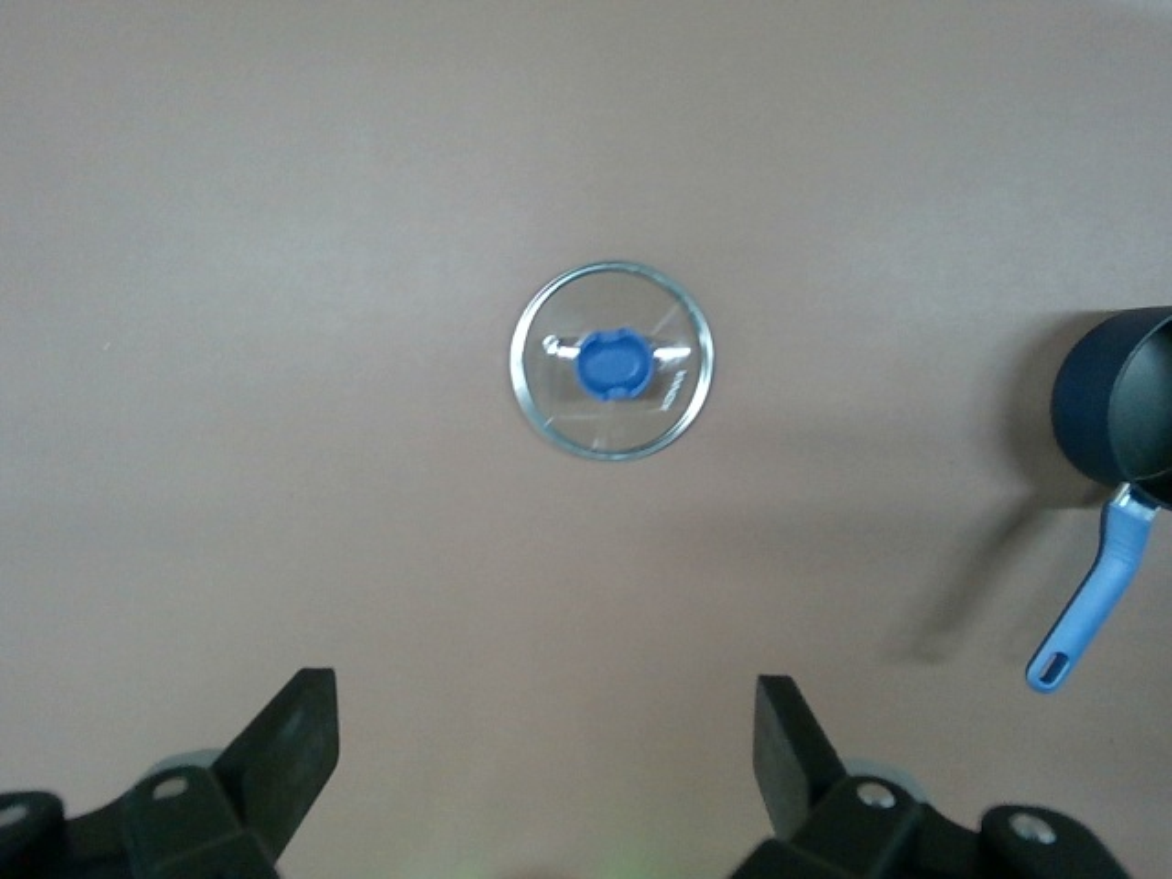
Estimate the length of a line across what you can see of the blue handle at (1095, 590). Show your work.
True size ≈ 17.2 cm
Edges: (1046, 692), (1140, 498)
Apparent size = √((1140 − 1046)² + (692 − 498)²) = 216 px
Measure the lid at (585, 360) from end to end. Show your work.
True size ≈ 17.4 cm
Edges: (511, 360), (711, 360)
Apparent size = 711 − 511 = 200 px
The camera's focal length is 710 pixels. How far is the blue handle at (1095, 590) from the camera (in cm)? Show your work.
Depth = focal length × true size ÷ apparent size = 710 × 17.2 ÷ 216 = 56.5 cm
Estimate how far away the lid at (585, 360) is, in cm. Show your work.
Depth = focal length × true size ÷ apparent size = 710 × 17.4 ÷ 200 = 61.8 cm
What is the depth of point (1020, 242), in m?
0.603
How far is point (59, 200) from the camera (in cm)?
60.3
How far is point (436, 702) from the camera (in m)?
0.672
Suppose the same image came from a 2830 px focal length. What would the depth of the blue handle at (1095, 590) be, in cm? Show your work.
Depth = focal length × true size ÷ apparent size = 2830 × 17.2 ÷ 216 = 225.4 cm
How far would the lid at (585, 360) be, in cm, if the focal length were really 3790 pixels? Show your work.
Depth = focal length × true size ÷ apparent size = 3790 × 17.4 ÷ 200 = 329.7 cm
